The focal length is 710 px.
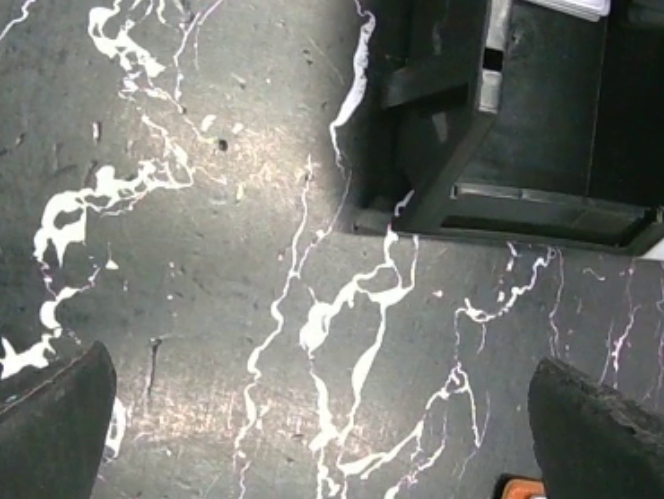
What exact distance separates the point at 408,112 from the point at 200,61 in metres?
0.083

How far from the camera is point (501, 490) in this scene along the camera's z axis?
32.6 centimetres

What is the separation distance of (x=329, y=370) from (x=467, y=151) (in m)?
0.110

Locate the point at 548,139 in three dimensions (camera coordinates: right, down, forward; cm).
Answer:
(9.8, -5.0, 32.1)

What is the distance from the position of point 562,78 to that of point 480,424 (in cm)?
16.2

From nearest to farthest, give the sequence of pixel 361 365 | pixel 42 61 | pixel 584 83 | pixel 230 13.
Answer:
pixel 42 61
pixel 230 13
pixel 361 365
pixel 584 83

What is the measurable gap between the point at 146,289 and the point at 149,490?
7.9 cm

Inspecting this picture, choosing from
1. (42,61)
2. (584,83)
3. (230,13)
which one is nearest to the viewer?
(42,61)

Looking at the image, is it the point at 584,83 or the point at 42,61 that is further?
the point at 584,83

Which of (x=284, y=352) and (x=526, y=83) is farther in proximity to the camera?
(x=526, y=83)

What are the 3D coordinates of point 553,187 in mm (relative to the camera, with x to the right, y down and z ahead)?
(101, -28, 324)

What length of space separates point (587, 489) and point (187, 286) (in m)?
0.188

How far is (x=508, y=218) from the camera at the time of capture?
27.2 centimetres

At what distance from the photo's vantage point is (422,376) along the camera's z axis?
30.9 cm

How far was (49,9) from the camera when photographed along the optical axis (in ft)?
0.822

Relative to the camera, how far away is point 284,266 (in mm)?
285

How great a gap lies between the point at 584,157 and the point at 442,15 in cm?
10.6

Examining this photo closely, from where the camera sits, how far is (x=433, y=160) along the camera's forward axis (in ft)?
0.845

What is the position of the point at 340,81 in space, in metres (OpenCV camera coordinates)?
(0.003, -0.068, 0.289)

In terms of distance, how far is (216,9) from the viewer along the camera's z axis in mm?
270

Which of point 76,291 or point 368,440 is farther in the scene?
point 368,440

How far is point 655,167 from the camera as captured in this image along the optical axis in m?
0.293

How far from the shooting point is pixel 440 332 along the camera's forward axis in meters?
0.311
